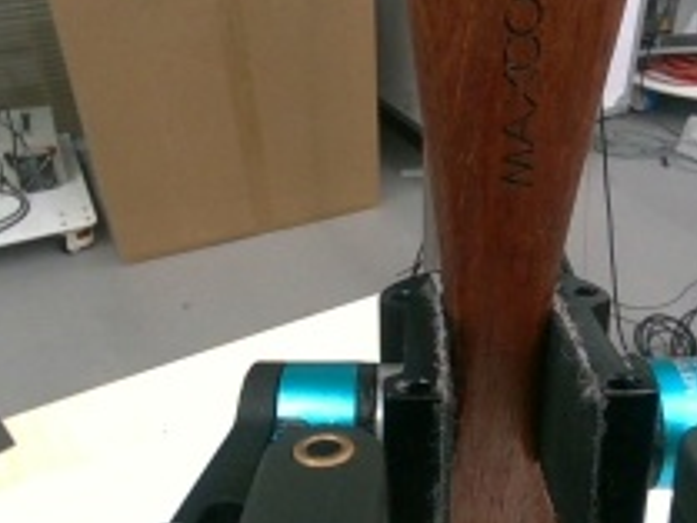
Q: Need the farther of the brown wooden utensil and the spot at pixel x=251, y=41 from the camera. Answer in a sentence. Don't guess: give "NOT_FOUND" if it isn't shown.
A: The spot at pixel x=251, y=41, it's more distant.
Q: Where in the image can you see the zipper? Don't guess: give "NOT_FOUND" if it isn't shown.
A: NOT_FOUND
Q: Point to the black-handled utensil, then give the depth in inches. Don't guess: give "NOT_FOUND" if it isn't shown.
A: NOT_FOUND
